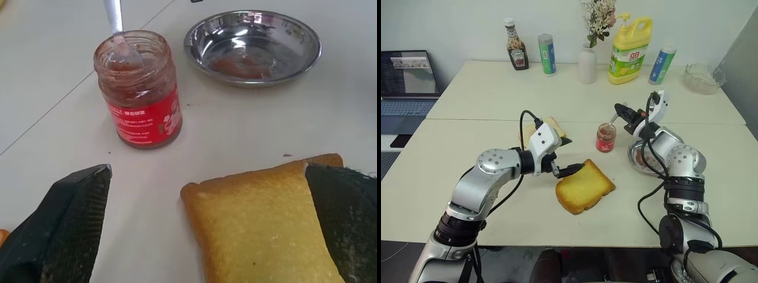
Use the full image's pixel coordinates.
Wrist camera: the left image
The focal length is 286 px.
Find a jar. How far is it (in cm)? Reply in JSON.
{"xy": [139, 88], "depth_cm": 19.3}
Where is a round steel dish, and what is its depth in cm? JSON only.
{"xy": [253, 43], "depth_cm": 32.6}
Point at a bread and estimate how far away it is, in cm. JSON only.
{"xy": [271, 240], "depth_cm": 16.2}
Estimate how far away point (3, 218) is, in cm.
21.0
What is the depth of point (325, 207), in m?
0.09
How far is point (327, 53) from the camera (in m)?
0.32
